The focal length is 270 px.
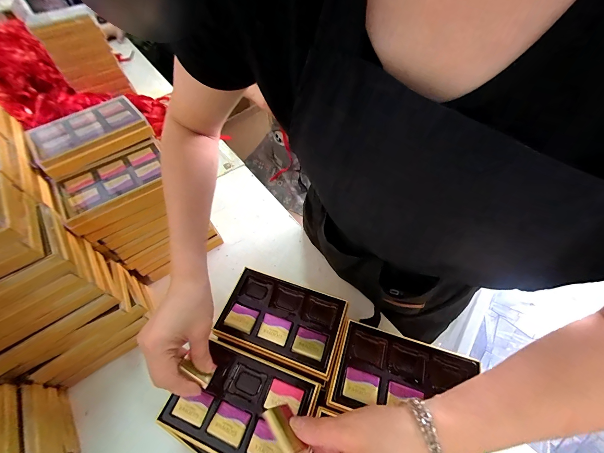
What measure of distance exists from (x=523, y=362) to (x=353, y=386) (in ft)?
0.570

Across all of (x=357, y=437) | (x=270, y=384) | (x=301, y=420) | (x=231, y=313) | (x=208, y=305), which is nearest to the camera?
(x=357, y=437)

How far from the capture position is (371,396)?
1.032ft

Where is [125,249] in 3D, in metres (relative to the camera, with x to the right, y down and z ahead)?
(-0.321, 0.042, 0.494)

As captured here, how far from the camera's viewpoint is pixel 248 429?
0.990 feet

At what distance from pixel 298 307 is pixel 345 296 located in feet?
0.680

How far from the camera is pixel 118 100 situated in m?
0.506

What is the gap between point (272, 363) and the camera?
34.6 cm

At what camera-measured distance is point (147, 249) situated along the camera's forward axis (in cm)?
52.4

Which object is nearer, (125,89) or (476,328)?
(476,328)

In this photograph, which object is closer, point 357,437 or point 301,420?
point 357,437

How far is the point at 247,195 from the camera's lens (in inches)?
28.72

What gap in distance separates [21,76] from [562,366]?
63.13 inches

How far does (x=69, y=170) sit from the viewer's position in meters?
0.438

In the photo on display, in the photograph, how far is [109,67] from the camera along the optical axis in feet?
3.074

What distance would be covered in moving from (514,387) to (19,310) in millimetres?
516

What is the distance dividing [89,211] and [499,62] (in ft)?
1.616

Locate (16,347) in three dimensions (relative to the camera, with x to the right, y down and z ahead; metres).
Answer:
(-0.376, 0.159, 0.357)

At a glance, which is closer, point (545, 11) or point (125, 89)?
point (545, 11)

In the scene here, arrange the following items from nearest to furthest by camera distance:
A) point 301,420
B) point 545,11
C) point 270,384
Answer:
point 545,11
point 301,420
point 270,384

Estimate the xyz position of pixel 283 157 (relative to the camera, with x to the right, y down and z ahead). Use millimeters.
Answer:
(-81, -300, 1170)

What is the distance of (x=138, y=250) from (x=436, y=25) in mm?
552

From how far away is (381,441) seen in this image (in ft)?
0.664
